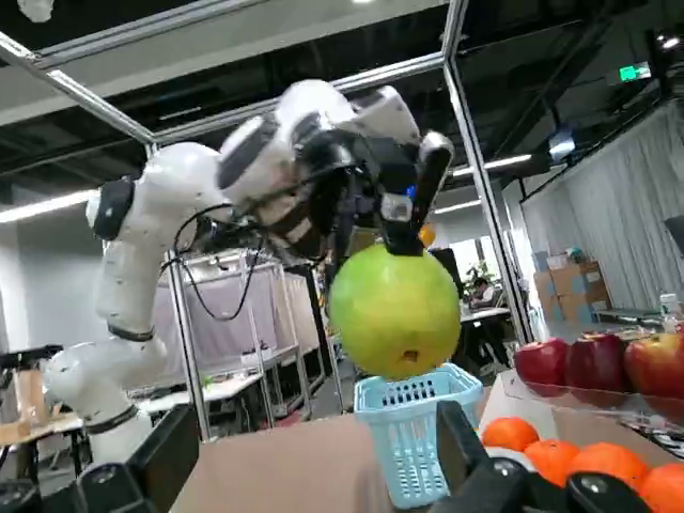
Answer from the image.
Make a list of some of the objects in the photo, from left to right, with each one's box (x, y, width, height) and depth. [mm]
light blue plastic basket: [355, 363, 127, 146]; 672 mm
orange fruit: [481, 417, 58, 35]; 515 mm
red apple: [514, 338, 54, 60]; 532 mm
orange fruit: [525, 439, 54, 48]; 447 mm
red apple: [565, 333, 66, 75]; 460 mm
red apple: [624, 333, 60, 92]; 399 mm

